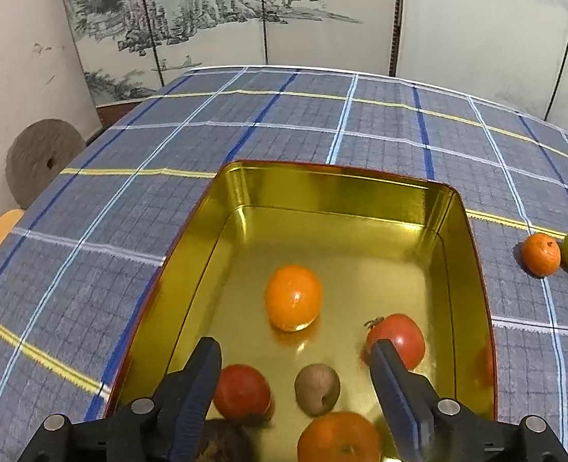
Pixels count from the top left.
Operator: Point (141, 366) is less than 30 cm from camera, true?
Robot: yes
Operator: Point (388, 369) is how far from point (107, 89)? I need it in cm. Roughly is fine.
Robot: 172
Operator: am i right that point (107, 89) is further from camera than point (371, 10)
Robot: yes
